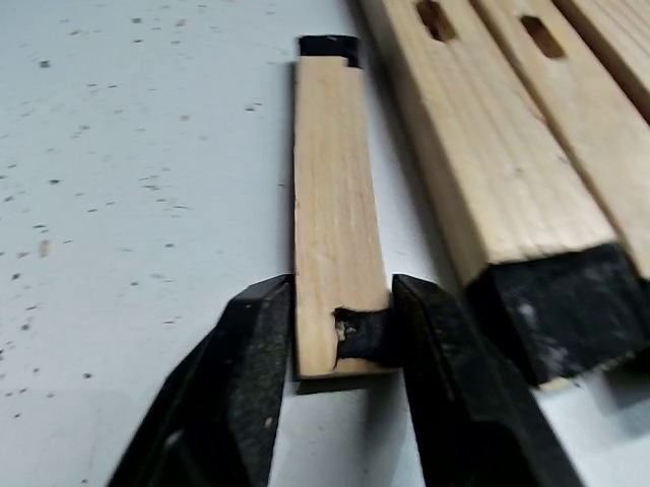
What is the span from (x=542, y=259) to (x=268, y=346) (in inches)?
3.03

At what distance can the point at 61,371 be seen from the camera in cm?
9.0

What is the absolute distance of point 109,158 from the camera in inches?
4.66

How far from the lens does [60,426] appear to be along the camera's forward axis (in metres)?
0.085

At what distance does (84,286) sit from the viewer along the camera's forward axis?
100mm

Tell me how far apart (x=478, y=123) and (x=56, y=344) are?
0.499 feet

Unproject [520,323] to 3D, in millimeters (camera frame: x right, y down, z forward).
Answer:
(47, 15, 79)

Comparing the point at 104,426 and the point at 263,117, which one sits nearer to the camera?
the point at 104,426

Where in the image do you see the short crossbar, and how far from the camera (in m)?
[330, 194], 0.103 m

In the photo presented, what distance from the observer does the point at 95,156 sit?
118mm

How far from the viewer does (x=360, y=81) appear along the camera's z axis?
0.122 m

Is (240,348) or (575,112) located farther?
(575,112)

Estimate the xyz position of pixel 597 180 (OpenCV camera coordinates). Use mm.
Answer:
(83, -26, 97)

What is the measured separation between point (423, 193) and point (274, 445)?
0.096 m

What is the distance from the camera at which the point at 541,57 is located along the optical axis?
11.9 centimetres

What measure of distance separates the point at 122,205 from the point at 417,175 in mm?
110

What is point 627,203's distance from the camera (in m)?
0.094

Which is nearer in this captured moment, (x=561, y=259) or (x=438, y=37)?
(x=561, y=259)
